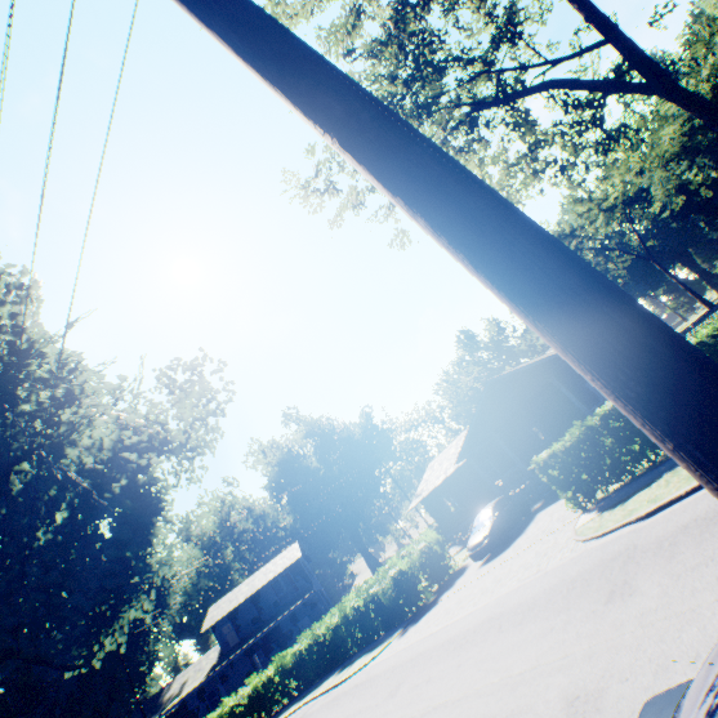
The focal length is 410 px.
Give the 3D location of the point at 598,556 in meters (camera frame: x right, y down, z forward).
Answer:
(5.59, 4.60, 9.61)

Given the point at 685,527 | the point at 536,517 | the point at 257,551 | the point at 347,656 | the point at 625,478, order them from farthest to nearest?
the point at 257,551 > the point at 347,656 > the point at 536,517 > the point at 625,478 > the point at 685,527

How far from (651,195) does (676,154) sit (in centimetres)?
608

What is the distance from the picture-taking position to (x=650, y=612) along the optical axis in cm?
621

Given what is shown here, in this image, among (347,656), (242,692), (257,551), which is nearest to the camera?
(347,656)

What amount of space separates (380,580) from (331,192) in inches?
747

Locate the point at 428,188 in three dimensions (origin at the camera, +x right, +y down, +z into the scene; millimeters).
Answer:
(200, -489, 1193)

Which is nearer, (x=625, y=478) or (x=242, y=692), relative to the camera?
(x=625, y=478)

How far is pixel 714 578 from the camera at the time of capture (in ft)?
19.2

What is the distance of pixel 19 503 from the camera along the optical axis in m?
11.1

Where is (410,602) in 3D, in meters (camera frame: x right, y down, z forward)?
(2.54, 11.98, 20.17)

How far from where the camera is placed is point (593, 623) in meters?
7.15

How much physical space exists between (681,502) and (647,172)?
163 feet

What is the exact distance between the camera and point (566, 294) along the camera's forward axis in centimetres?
101

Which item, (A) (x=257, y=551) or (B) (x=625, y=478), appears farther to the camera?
(A) (x=257, y=551)

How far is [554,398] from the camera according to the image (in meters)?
27.2

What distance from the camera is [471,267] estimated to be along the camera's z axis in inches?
46.3

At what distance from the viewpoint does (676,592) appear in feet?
20.4

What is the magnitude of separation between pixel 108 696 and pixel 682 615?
78.6 m

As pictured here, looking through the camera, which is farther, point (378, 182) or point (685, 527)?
point (685, 527)

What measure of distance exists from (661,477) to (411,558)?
14.3 meters

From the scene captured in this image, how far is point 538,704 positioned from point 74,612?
1609 centimetres

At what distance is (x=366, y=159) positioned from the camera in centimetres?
132
